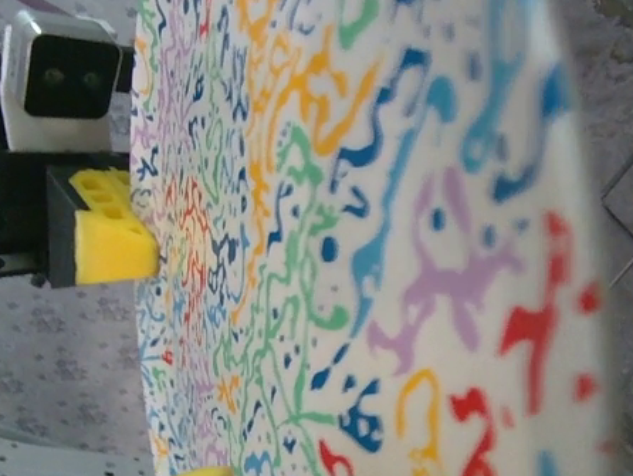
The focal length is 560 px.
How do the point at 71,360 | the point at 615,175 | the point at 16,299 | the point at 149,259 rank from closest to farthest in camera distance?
the point at 149,259, the point at 615,175, the point at 16,299, the point at 71,360

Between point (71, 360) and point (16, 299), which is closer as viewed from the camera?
point (16, 299)

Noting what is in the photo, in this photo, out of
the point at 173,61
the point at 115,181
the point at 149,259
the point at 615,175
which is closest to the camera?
the point at 173,61

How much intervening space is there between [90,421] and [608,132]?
801mm

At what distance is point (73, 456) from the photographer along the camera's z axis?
1.695 ft

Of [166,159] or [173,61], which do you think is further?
[166,159]

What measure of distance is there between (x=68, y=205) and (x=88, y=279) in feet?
0.109

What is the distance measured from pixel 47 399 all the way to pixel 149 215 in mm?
697

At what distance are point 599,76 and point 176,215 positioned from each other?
0.545 m

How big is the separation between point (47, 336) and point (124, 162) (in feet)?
1.934

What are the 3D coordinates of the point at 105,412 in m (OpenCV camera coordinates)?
(-0.324, 0.269, 0.845)

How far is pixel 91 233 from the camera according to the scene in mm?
241

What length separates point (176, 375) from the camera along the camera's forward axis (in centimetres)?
22.3

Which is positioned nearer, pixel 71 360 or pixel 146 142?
pixel 146 142

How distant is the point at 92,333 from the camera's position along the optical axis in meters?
0.795

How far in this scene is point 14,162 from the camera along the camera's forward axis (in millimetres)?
267

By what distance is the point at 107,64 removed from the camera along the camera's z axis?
10.84 inches

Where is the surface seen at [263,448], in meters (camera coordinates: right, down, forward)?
(-0.012, 0.046, 0.117)

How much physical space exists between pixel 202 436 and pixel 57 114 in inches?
7.10

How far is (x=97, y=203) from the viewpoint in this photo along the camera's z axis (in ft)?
0.824

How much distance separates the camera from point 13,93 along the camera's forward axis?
0.871ft

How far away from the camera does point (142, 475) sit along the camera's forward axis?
53.0 cm

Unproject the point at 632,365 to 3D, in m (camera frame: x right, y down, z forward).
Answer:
(0.236, 0.095, 0.398)
